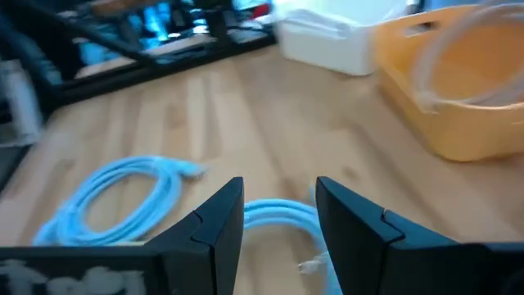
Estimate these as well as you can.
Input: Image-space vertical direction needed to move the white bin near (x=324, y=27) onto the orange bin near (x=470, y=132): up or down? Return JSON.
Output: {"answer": "down"}
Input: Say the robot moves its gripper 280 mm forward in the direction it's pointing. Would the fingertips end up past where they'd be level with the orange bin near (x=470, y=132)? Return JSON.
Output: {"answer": true}
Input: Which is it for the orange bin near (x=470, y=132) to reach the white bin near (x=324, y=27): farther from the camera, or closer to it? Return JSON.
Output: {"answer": "farther"}
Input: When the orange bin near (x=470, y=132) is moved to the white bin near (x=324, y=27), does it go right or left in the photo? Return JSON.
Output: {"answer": "left"}
